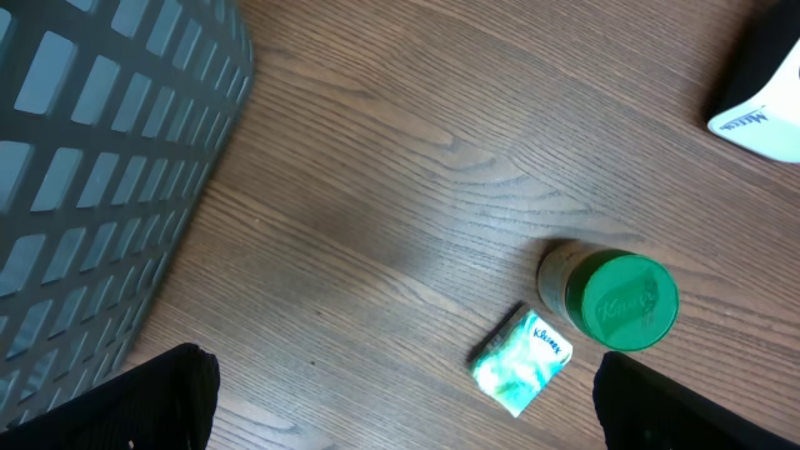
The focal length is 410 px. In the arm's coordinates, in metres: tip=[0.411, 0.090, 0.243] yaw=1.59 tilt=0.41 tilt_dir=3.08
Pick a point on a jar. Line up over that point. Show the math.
Jar: pixel (609, 300)
Where the gripper would land: (388, 251)
Offset right in the image ≈ 0.143 m
Offset up in the image ≈ -0.022 m
Image right, in the arm's axes = (cos(yaw), sin(yaw)) = (cos(1.59), sin(1.59)) = (-0.019, 1.000)
Image up, in the arm's axes = (-sin(yaw), cos(yaw)) = (-1.000, -0.019)
Move = offset right × image right + offset up × image up = 0.143 × (-0.019, 1.000) + (-0.022) × (-1.000, -0.019) = (0.019, 0.143) m
Target = tip + move = (0.411, 0.090) + (0.019, 0.143) = (0.430, 0.233) m
Length of the move = √(0.019² + 0.143²) = 0.144 m
Lined up before the move (within 0.02 m)? 0.144 ≥ 0.02, so no
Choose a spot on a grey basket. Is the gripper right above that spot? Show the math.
Grey basket: pixel (101, 150)
Where the gripper would land: (388, 251)
Offset right in the image ≈ -0.122 m
Offset up in the image ≈ 0.059 m
Image right, in the arm's axes = (cos(yaw), sin(yaw)) = (cos(1.59), sin(1.59)) = (-0.019, 1.000)
Image up, in the arm's axes = (-sin(yaw), cos(yaw)) = (-1.000, -0.019)
Move = offset right × image right + offset up × image up = -0.122 × (-0.019, 1.000) + 0.059 × (-1.000, -0.019) = (-0.057, -0.123) m
Target = tip + move = (0.411, 0.090) + (-0.057, -0.123) = (0.354, -0.033) m
Length of the move = √((-0.057)² + (-0.123)²) = 0.136 m
Lined up (within 0.02 m)? 0.136 ≥ 0.02, so no
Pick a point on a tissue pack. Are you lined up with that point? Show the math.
Tissue pack: pixel (524, 364)
Where the gripper would land: (388, 251)
Offset right in the image ≈ 0.108 m
Offset up in the image ≈ -0.086 m
Image right, in the arm's axes = (cos(yaw), sin(yaw)) = (cos(1.59), sin(1.59)) = (-0.019, 1.000)
Image up, in the arm's axes = (-sin(yaw), cos(yaw)) = (-1.000, -0.019)
Move = offset right × image right + offset up × image up = 0.108 × (-0.019, 1.000) + (-0.086) × (-1.000, -0.019) = (0.084, 0.110) m
Target = tip + move = (0.411, 0.090) + (0.084, 0.110) = (0.495, 0.200) m
Length of the move = √(0.084² + 0.110²) = 0.138 m
Lined up (within 0.02 m)? 0.138 ≥ 0.02, so no
